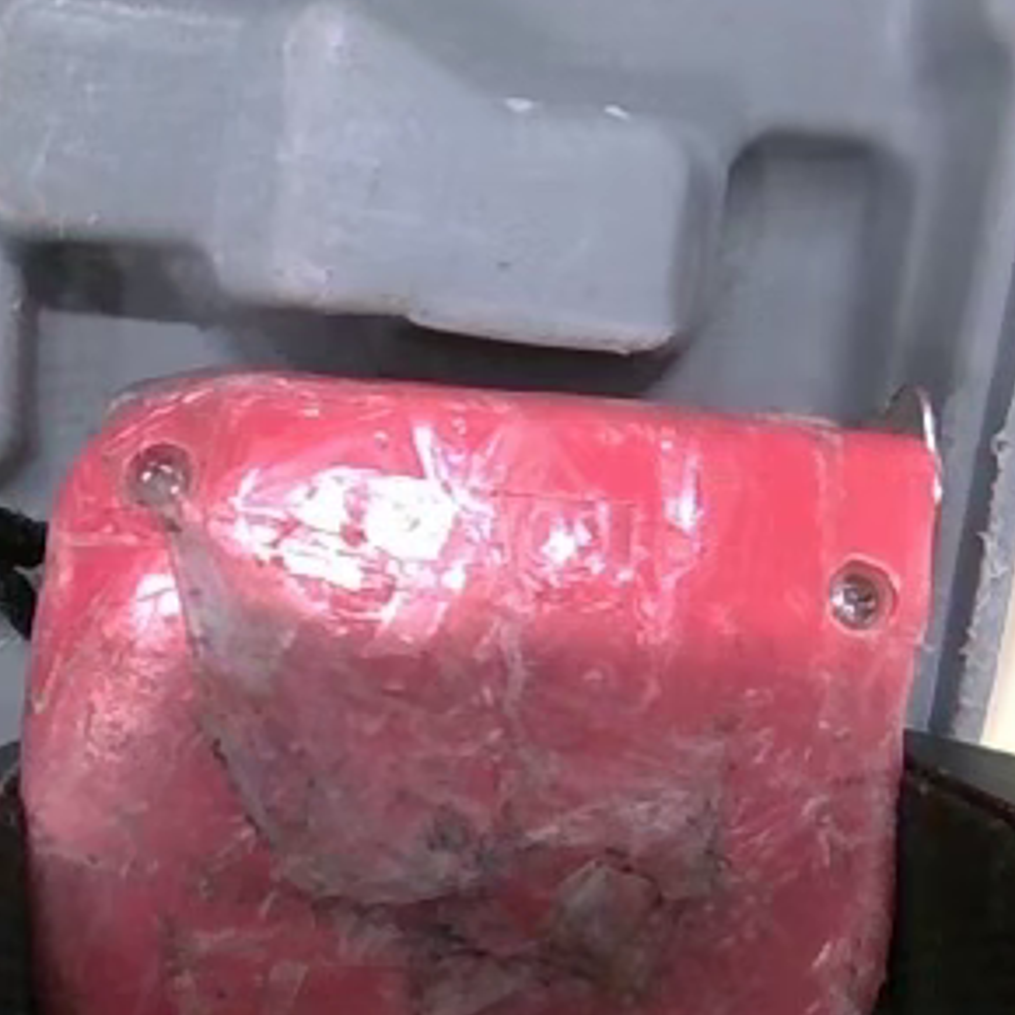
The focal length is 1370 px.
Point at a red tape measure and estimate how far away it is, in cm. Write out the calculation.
Location: (467, 873)
Edge pixels: (28, 792), (892, 878)
Span in the image = sqrt((892 - 28)^2 + (878 - 792)^2) = 868 px
Actual span ≈ 5.4 cm
Distance = focal length * actual span / span in the image = 1370 * 5.4 / 868 = 8.5 cm
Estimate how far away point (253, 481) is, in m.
0.085
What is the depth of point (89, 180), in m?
0.093
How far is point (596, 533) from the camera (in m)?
0.083
